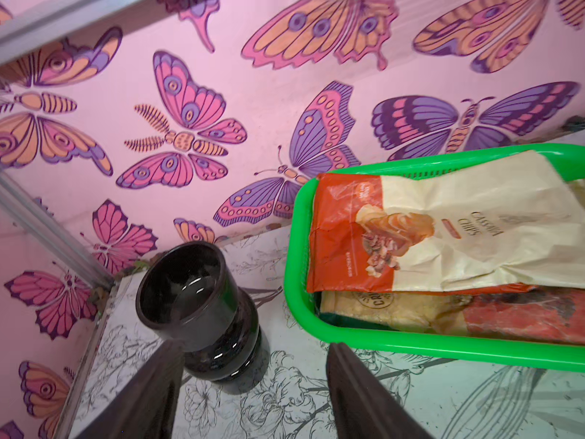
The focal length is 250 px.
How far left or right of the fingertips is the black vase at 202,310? Left 1.8 inches
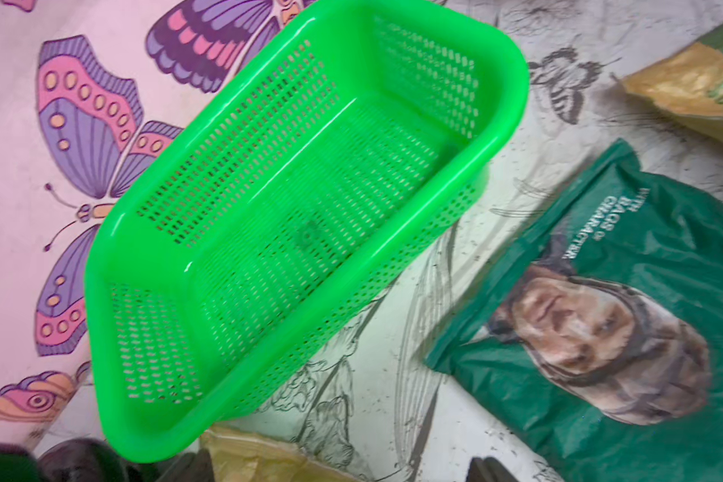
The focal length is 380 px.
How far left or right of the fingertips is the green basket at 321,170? Left 0.8 inches
